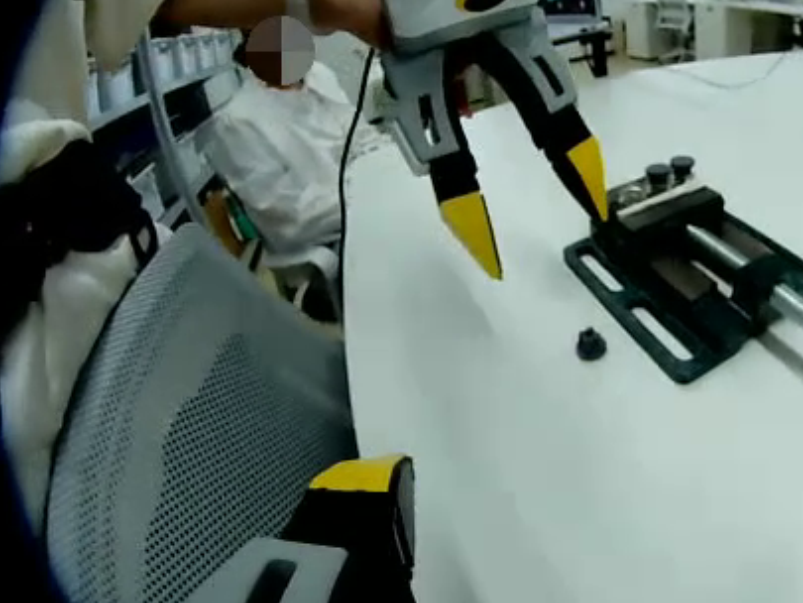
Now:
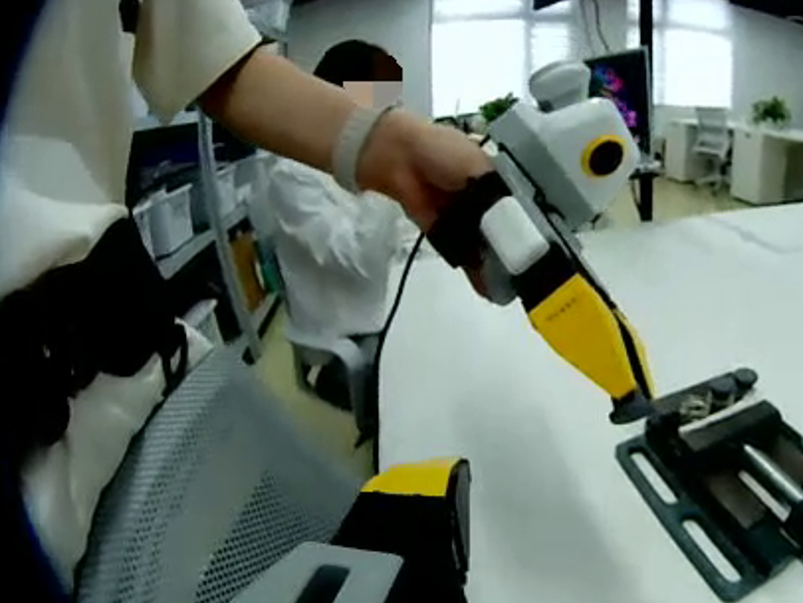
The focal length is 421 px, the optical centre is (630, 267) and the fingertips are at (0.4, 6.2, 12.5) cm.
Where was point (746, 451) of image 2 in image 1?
[689, 230]
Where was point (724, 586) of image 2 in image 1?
[676, 365]
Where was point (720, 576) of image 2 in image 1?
[672, 356]
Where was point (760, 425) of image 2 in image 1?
[702, 207]
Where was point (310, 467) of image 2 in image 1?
[278, 322]
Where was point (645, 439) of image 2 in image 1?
[592, 240]
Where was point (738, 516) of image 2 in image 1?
[684, 291]
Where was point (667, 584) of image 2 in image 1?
[619, 374]
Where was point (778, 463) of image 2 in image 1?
[723, 240]
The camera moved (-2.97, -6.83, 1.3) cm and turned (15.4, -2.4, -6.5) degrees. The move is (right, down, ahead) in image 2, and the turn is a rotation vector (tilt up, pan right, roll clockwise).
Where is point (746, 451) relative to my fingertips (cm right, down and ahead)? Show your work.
In image 1: (689, 230)
Lens distortion: too large to triangulate
Depth by eye ≈ 25.6 cm
Right of the camera ≈ 7.8 cm
Down from the camera ≈ 12.3 cm
Offset = (right, down, depth) - fingertips = (7.8, 12.3, 25.6) - (0.4, 6.2, 12.5) = (7.4, 6.1, 13.1) cm
If I closed now, would that point be between the fingertips? no
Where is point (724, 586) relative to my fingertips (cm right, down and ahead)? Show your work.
In image 1: (676, 365)
Lens distortion: too large to triangulate
Depth by eye ≈ 18.9 cm
Right of the camera ≈ 5.5 cm
Down from the camera ≈ 18.5 cm
Offset = (right, down, depth) - fingertips = (5.5, 18.5, 18.9) - (0.4, 6.2, 12.5) = (5.1, 12.3, 6.4) cm
If I closed now, would that point be between the fingertips? no
